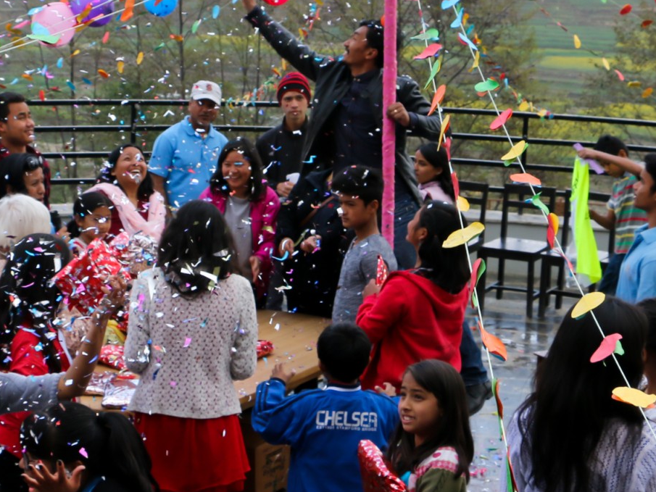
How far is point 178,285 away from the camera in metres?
3.52

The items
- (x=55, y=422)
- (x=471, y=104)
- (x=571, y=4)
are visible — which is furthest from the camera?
(x=571, y=4)

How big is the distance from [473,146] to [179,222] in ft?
45.3

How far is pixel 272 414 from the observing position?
11.3 feet

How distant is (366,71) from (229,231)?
6.92 feet

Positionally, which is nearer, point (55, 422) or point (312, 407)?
point (55, 422)

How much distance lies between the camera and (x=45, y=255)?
3.56m

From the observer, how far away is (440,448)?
9.92 feet

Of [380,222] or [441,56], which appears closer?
[441,56]

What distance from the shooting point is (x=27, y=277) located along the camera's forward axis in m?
3.46

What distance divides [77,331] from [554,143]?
4.82 meters

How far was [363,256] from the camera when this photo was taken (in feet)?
14.2

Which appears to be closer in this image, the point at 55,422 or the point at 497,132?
the point at 55,422

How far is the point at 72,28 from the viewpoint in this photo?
12.5 ft

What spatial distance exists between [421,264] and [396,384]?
0.43 metres

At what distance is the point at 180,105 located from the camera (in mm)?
9040

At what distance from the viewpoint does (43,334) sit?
354 centimetres

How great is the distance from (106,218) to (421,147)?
1533 millimetres

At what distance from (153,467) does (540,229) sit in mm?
7111

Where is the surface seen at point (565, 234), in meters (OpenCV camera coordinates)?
(1.79, -0.10, 8.68)

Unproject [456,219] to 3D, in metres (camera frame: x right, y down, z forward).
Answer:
(0.43, -0.09, 3.81)

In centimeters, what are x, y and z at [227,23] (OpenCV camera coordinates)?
(-112, -247, 1232)

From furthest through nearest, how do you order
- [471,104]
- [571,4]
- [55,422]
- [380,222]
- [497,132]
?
[571,4], [471,104], [497,132], [380,222], [55,422]
